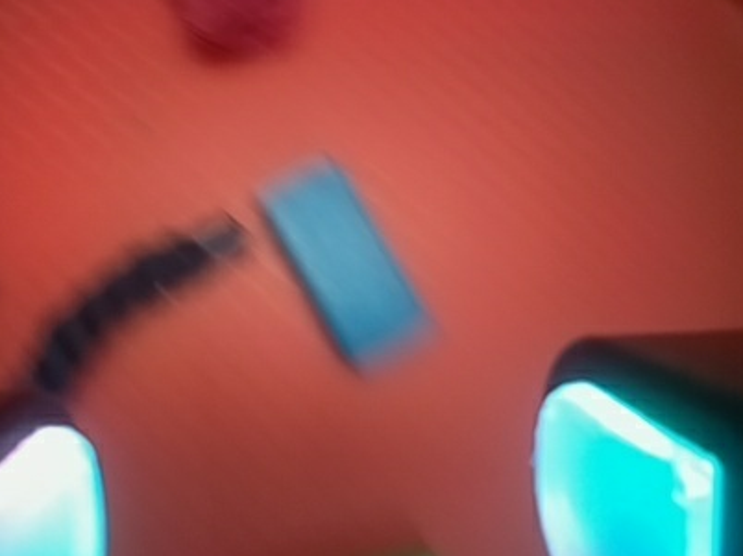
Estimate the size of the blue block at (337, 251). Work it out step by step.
True size ≈ 6.6 cm
Opposite edges: (295, 174), (392, 348)
Apparent size = √((392 - 295)² + (348 - 174)²) = 199 px
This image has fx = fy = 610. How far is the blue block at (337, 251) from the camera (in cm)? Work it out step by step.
Depth = focal length · true size / apparent size = 610 · 6.6 / 199 = 20.2 cm
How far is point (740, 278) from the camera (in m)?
0.220
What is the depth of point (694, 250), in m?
0.221
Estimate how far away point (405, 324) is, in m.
0.201
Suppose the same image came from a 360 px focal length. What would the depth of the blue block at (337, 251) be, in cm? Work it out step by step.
Depth = focal length · true size / apparent size = 360 · 6.6 / 199 = 11.9 cm
